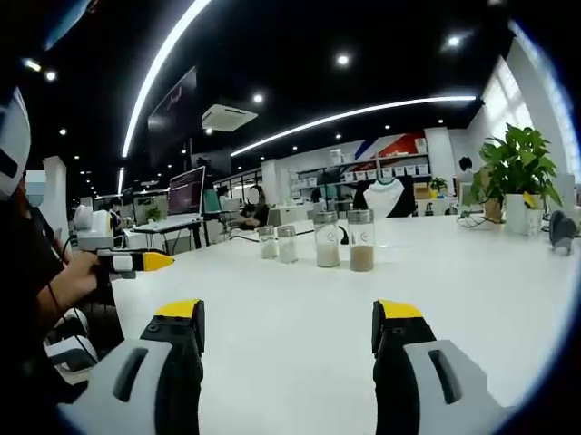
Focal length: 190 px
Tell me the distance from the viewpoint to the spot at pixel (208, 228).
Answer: It's about 219.4 cm away.
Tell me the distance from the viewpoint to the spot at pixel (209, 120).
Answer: It's about 291.7 cm away.
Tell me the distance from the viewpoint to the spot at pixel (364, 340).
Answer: It's about 16.7 cm away.
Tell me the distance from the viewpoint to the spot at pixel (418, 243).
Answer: It's about 46.5 cm away.
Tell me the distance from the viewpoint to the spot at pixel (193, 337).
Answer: It's about 6.8 cm away.
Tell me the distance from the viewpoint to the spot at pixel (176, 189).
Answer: It's about 92.2 cm away.
